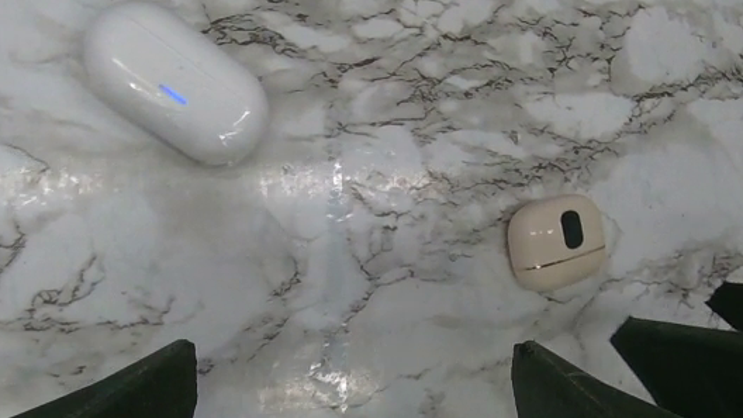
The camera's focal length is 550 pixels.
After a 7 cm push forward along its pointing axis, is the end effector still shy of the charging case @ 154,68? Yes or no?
Yes.
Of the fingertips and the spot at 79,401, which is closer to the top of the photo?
The fingertips.
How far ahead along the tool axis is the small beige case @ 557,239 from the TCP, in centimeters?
10.6 cm.
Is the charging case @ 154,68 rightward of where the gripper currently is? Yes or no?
No.
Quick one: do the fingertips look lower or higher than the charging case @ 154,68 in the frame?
Lower.
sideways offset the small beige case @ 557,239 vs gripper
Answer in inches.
3.7 in to the right.
